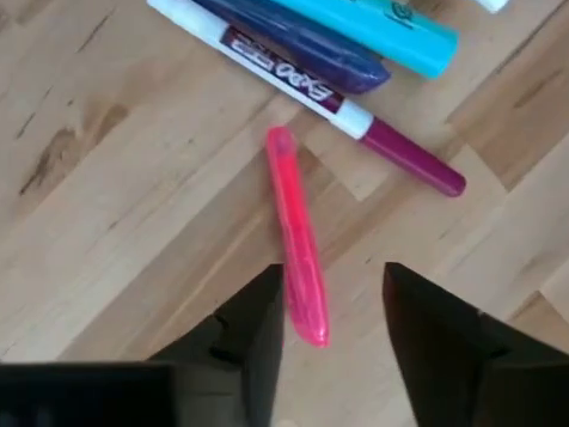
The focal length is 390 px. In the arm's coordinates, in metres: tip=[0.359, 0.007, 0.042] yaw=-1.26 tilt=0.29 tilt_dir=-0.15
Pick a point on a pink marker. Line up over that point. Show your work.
Pink marker: at (303, 275)
Where the gripper would land: (310, 246)
Gap right in the image ≈ -0.003 m
Gap up in the image ≈ -0.012 m
Image right, in the arm's axes = (cos(yaw), sin(yaw)) = (cos(-1.26), sin(-1.26)) = (0.306, -0.952)
Image up, in the arm's axes = (-sin(yaw), cos(yaw)) = (0.952, 0.306)
Move = gap right × image right + gap up × image up = -0.003 × (0.306, -0.952) + (-0.012) × (0.952, 0.306) = (-0.012, -0.001) m
Goal = tip + move = (0.359, 0.007) + (-0.012, -0.001) = (0.347, 0.006) m
Distance to move = √((-0.012)² + (-0.001)²) = 0.012 m
Lined up to begin with (within 0.02 m)? 0.012 < 0.02, so yes
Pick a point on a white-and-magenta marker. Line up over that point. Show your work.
White-and-magenta marker: at (361, 126)
Where the gripper would land: (310, 246)
Gap right in the image ≈ 0.018 m
Gap up in the image ≈ 0.047 m
Image right, in the arm's axes = (cos(yaw), sin(yaw)) = (cos(-1.26), sin(-1.26)) = (0.306, -0.952)
Image up, in the arm's axes = (-sin(yaw), cos(yaw)) = (0.952, 0.306)
Move = gap right × image right + gap up × image up = 0.018 × (0.306, -0.952) + 0.047 × (0.952, 0.306) = (0.050, -0.003) m
Goal = tip + move = (0.359, 0.007) + (0.050, -0.003) = (0.409, 0.004) m
Distance to move = √(0.050² + (-0.003)²) = 0.050 m
Lined up to begin with (within 0.02 m)? 0.050 ≥ 0.02, so no
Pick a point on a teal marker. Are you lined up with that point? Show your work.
Teal marker: at (372, 19)
Where the gripper would land: (310, 246)
Gap right in the image ≈ 0.018 m
Gap up in the image ≈ 0.082 m
Image right, in the arm's axes = (cos(yaw), sin(yaw)) = (cos(-1.26), sin(-1.26)) = (0.306, -0.952)
Image up, in the arm's axes = (-sin(yaw), cos(yaw)) = (0.952, 0.306)
Move = gap right × image right + gap up × image up = 0.018 × (0.306, -0.952) + 0.082 × (0.952, 0.306) = (0.084, 0.008) m
Goal = tip + move = (0.359, 0.007) + (0.084, 0.008) = (0.443, 0.015) m
Distance to move = √(0.084² + 0.008²) = 0.084 m
Lined up (within 0.02 m)? 0.084 ≥ 0.02, so no
